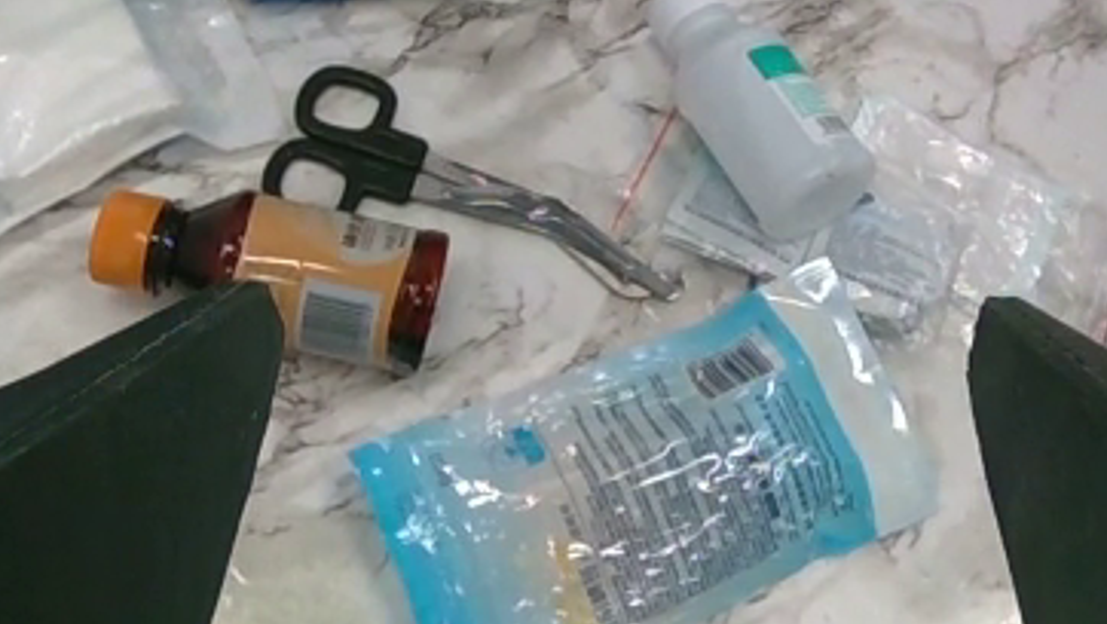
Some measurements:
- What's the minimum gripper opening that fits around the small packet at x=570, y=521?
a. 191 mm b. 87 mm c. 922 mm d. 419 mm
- b
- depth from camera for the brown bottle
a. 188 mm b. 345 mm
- b
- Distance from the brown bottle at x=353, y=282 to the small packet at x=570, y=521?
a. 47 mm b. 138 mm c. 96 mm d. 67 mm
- c
